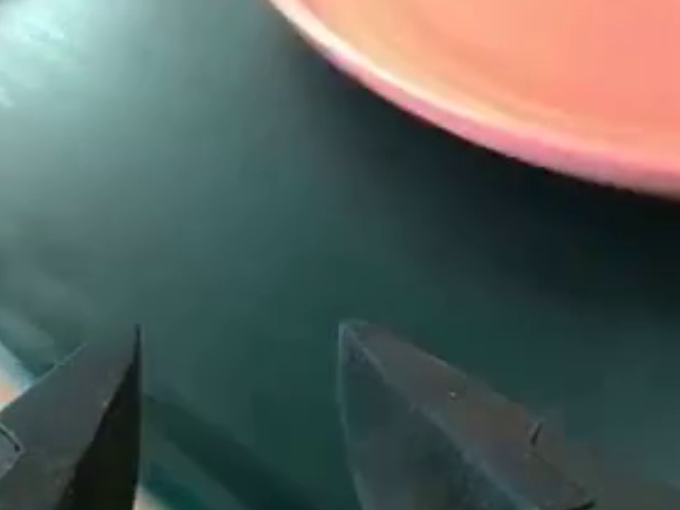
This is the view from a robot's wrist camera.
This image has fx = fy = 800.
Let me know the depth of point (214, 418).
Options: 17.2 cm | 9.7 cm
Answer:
17.2 cm
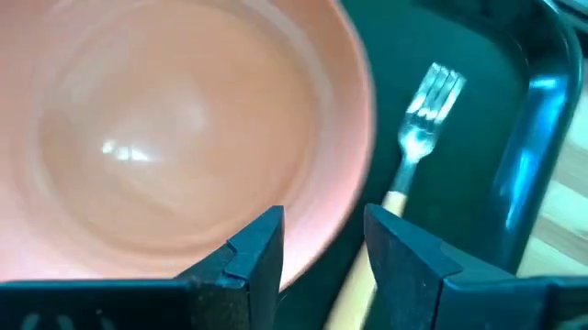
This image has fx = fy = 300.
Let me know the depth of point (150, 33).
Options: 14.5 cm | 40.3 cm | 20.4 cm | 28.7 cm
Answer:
20.4 cm
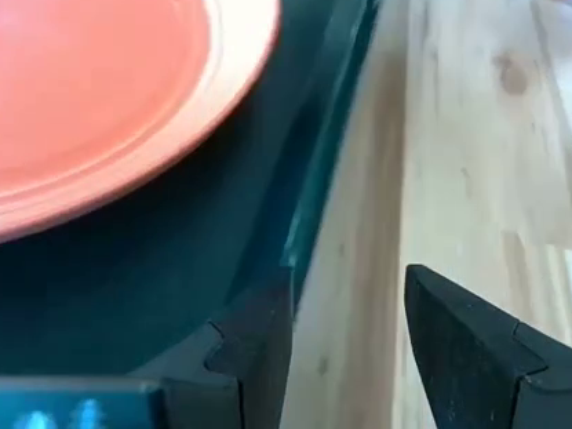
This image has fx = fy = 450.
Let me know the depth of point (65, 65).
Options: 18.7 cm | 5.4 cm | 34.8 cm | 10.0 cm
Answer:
18.7 cm
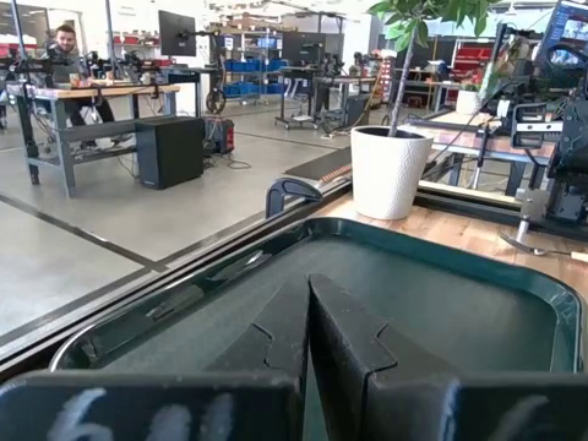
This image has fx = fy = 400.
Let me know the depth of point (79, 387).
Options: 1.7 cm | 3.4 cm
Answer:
3.4 cm
